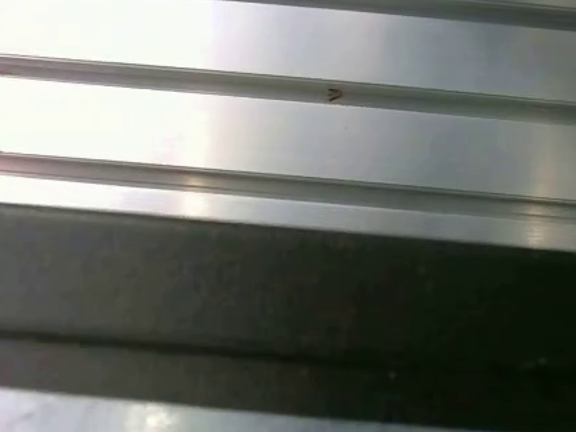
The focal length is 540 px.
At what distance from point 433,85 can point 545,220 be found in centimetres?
7.0

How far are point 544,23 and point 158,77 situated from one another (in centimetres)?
16.0

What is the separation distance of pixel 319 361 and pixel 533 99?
0.134 metres

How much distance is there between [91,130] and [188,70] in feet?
0.148

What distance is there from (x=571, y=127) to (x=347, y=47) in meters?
0.095

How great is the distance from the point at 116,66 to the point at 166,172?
4.7 cm

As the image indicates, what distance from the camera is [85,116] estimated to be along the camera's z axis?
0.729ft

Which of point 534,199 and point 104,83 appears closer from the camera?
point 534,199

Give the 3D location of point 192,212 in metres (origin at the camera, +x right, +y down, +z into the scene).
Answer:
(-0.037, -0.001, 0.213)

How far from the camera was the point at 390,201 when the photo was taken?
8.32 inches

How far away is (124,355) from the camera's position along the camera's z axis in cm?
20.2

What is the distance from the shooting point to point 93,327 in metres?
0.198

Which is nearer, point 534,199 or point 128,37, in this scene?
point 534,199

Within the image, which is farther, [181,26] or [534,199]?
[181,26]

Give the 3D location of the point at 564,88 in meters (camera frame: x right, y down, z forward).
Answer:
(0.111, -0.051, 0.209)

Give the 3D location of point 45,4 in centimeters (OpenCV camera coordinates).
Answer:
(-9.8, -8.5, 23.0)

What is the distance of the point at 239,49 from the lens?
22.1cm

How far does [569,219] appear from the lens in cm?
20.4

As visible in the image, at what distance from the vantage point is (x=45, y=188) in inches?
8.61

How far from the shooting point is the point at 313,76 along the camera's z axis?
21.7 cm

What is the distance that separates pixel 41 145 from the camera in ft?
0.722
